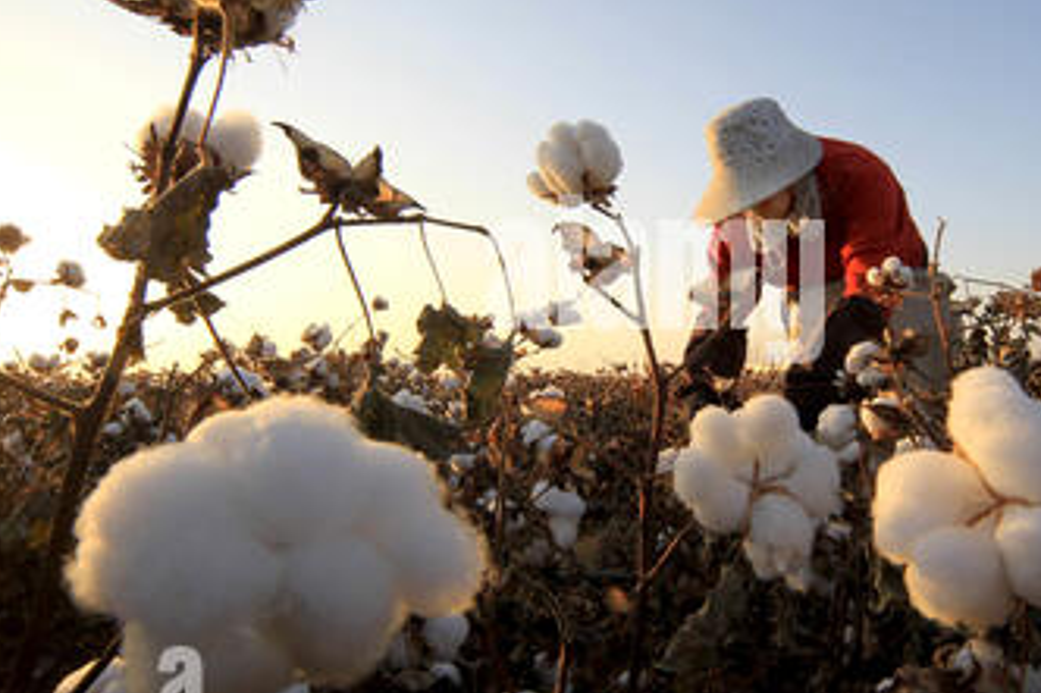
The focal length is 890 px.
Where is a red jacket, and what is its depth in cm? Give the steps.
Pixel: (845, 221)
Opposite edges: (710, 258), (907, 205)
Apparent size = sqrt((907 - 710)**2 + (258 - 205)**2) = 204 px
Physical size ~ 47.4 cm
Distance from the camera = focal length * physical size / apparent size = 890 * 47.4 / 204 = 206.8 cm
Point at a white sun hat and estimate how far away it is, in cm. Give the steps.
Pixel: (754, 158)
Opposite edges: (694, 214), (788, 120)
Apparent size = sqrt((788 - 694)**2 + (214 - 120)**2) = 133 px
Physical size ~ 28.7 cm
Distance from the camera = focal length * physical size / apparent size = 890 * 28.7 / 133 = 192.1 cm
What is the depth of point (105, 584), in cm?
48.3
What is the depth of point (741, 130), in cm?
192.0
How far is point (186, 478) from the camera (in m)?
0.485
